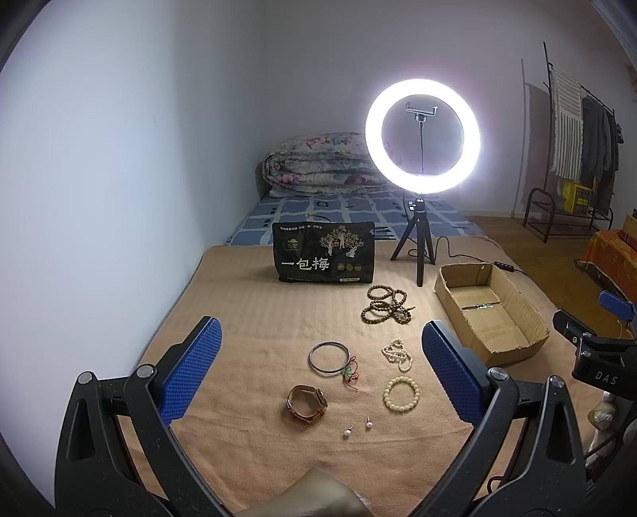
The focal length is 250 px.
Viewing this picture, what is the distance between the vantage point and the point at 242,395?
327 mm

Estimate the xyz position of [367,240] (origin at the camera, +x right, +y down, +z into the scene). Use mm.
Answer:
(108, -25, 549)

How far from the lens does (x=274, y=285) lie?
58.9 centimetres

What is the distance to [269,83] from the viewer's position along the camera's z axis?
137.7 cm

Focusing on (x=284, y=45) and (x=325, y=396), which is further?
(x=284, y=45)

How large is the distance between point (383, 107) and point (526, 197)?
7.452ft

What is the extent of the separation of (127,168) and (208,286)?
35.7 centimetres

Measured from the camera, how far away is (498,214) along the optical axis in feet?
6.004

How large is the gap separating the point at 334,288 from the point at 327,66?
1534 millimetres

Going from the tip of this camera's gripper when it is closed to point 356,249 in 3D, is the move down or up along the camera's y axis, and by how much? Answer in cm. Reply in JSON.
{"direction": "up", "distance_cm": 3.7}

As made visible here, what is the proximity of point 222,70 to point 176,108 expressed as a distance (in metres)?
0.392

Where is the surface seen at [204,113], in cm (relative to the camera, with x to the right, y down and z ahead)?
(-38.0, -45.3, 65.3)

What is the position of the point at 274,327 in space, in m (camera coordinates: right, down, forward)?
(-0.089, 0.152, 0.463)

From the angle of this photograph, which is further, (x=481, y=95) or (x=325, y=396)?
(x=481, y=95)

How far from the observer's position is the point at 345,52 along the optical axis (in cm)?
126.2

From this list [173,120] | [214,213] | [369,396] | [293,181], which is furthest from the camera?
[293,181]

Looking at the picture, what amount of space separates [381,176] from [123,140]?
121.2 centimetres

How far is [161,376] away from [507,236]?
2.075m

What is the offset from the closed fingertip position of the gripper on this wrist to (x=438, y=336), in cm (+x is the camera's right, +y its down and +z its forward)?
(5.2, 0.2, -3.8)

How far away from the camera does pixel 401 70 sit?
51.61 inches

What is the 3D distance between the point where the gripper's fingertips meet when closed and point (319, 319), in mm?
366

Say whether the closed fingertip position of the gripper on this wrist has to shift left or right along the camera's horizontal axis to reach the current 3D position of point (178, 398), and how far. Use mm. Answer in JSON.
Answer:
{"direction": "left", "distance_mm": 51}

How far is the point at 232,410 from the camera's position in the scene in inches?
11.87

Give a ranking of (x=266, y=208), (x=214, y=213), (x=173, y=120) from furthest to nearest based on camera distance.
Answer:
(x=266, y=208) → (x=214, y=213) → (x=173, y=120)

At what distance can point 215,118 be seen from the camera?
73.2 cm

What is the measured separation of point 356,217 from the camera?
100.4cm

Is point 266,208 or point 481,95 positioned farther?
point 481,95
